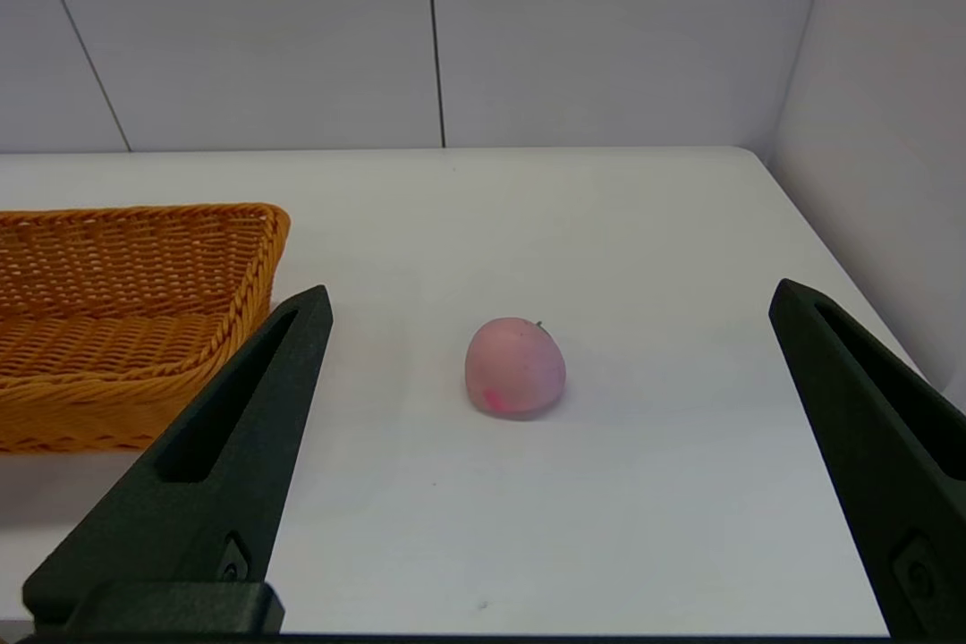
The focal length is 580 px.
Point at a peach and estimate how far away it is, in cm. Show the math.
Location: (515, 366)
Endpoints: (515, 317), (515, 419)
Apparent size = 419 - 317 = 102 px
True size ≈ 6.3 cm
Distance from the camera = focal length · true size / apparent size = 580 · 6.3 / 102 = 35.8 cm
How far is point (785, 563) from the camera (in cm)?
27.8
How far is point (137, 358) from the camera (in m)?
0.39
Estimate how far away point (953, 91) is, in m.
0.39
